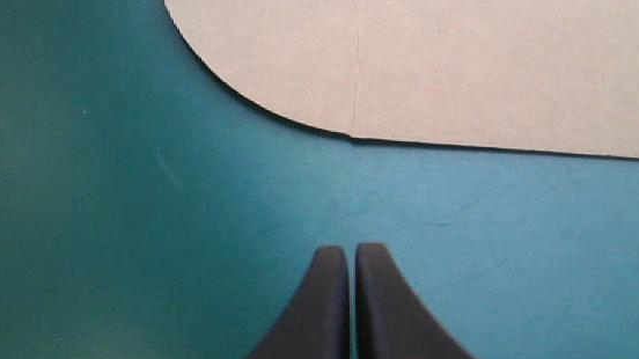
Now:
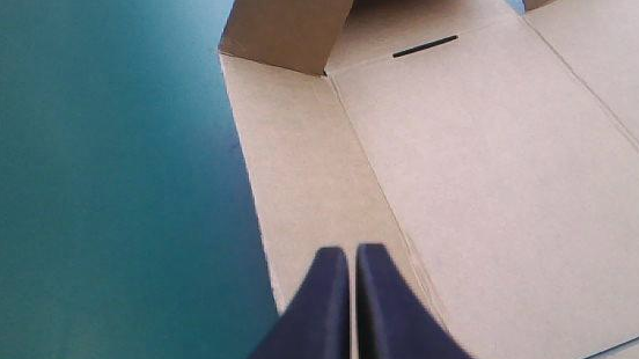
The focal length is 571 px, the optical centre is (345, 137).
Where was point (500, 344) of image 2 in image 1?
[435, 35]
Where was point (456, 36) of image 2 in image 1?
out of view
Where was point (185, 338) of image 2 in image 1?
[14, 27]
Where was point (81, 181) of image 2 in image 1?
out of view
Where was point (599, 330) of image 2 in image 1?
[558, 18]
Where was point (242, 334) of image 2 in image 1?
[94, 22]
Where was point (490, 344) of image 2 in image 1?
[422, 35]
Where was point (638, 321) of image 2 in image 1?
[608, 7]
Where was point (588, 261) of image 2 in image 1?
out of view
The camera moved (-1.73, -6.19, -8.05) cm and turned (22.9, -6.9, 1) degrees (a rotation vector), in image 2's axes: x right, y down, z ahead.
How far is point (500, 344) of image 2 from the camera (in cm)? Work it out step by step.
Match in image 1: (435, 35)
Lens distortion: small
Without the rotation = (435, 35) rotated by (-22.9, 6.9, -1) degrees = (509, 265)
Disparity in y = 265 - 344 = -79 px
Pixels from centre = 265 - 137 = 128 px
Depth = (focal length * move down - pixels from centre * move ahead) / disparity = (571 * (-6.19) - 128 * (-8.05)) / (-79) = (-3534.49 - (-1030.4)) / (-79) = -2504.09 / (-79) = 31.7 cm
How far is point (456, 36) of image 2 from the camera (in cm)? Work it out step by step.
Match in image 1: out of view, so can't triangulate
Depth by eye ≈ 50.6 cm
